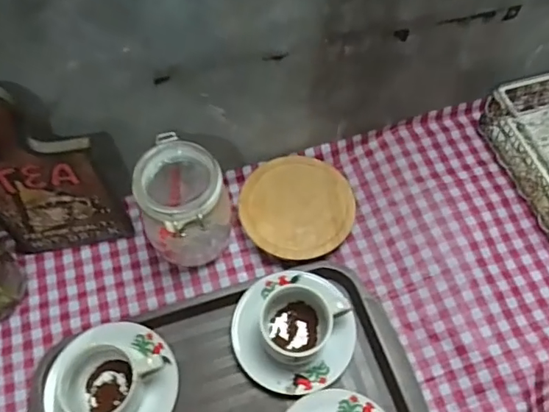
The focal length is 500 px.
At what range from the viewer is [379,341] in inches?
23.85

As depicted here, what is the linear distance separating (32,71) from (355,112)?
1.283 ft

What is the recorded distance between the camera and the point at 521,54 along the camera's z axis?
25.71 inches

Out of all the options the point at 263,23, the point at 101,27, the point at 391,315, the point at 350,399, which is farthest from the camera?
the point at 391,315

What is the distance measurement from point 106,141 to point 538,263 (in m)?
0.554

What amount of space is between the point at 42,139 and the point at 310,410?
0.418 metres

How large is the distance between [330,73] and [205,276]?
0.994ft

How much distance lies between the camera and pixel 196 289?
654 mm

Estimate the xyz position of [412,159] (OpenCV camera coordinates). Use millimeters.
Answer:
(194, -66, 707)

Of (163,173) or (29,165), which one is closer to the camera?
(29,165)

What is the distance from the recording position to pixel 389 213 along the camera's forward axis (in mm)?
687

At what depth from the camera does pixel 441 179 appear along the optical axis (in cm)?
68.7

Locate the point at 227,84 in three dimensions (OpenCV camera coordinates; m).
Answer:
(-0.054, -0.137, 0.568)

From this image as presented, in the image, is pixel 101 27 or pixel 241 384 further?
pixel 241 384

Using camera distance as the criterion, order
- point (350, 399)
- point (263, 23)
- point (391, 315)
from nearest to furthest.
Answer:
1. point (263, 23)
2. point (350, 399)
3. point (391, 315)

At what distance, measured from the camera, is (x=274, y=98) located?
61.3cm

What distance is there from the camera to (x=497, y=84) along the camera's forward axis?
67.0 centimetres

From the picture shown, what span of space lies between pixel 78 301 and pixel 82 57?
0.316 m

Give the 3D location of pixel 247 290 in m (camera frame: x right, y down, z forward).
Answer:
(-0.034, 0.106, 0.633)

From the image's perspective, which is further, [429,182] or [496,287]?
[429,182]

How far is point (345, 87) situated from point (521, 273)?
320 mm

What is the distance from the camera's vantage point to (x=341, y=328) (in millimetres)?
607

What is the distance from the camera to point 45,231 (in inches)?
24.96
